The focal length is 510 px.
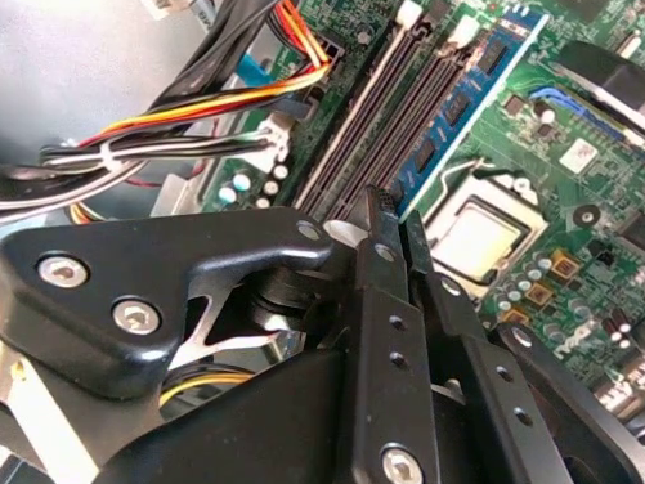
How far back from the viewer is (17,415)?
7.8 cm

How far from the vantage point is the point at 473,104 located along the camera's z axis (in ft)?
0.504

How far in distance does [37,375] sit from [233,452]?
3.0 centimetres

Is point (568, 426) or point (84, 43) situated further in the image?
point (84, 43)

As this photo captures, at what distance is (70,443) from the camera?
67 millimetres

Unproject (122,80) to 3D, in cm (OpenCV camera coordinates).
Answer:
(-9.1, -7.3, 23.7)

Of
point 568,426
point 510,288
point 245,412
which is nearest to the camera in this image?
point 245,412

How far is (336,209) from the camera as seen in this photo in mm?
235

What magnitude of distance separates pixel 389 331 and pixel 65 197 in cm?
13.9

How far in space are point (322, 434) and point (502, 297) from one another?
20.0cm

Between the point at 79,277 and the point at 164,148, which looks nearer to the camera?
the point at 79,277

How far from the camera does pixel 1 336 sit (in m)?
0.074

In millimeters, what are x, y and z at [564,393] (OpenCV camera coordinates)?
(51, 32, 104)

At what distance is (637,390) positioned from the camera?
0.268 meters

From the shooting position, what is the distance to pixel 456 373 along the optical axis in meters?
0.099

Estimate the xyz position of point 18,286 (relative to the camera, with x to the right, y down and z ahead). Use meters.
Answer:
(-0.041, 0.006, 0.070)

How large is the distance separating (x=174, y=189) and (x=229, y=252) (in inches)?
6.42

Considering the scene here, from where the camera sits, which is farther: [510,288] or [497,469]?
[510,288]

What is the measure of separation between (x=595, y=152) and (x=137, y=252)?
202 mm

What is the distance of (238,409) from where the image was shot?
7.1cm

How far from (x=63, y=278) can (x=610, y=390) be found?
293mm

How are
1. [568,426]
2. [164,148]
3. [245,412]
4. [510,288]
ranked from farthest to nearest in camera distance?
[510,288], [164,148], [568,426], [245,412]

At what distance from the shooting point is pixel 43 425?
0.237 feet
